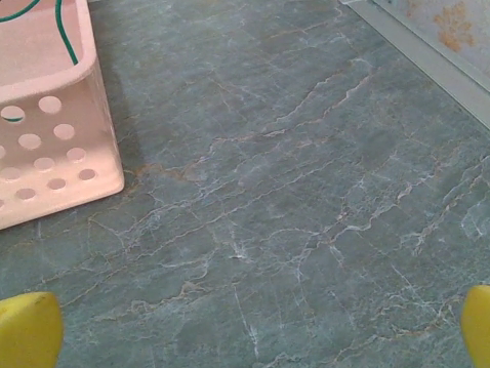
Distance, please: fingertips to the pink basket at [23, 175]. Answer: 0.144 metres.
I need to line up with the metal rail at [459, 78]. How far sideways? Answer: 0.166 metres right.
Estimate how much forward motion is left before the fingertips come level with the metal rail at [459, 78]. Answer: 0.255 metres.
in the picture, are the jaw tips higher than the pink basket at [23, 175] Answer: No.
